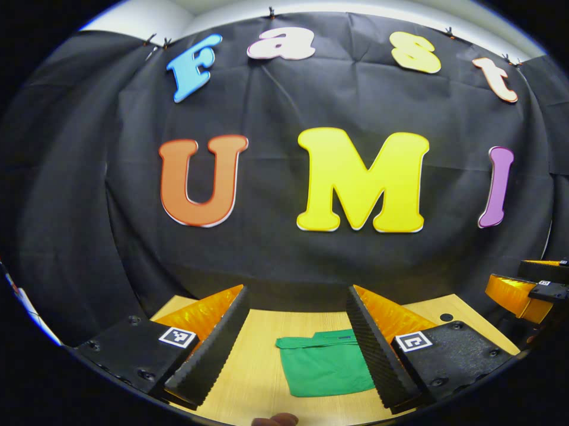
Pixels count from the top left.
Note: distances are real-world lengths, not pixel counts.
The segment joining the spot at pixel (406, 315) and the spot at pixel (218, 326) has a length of 10 centimetres.
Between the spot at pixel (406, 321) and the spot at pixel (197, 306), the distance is 12 centimetres.
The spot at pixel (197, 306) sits 9 centimetres from the camera.
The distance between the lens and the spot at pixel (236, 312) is 10 centimetres.
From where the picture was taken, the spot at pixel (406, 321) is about 7 centimetres away.
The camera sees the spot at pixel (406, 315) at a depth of 7 centimetres.
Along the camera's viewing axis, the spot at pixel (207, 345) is 6 centimetres out.
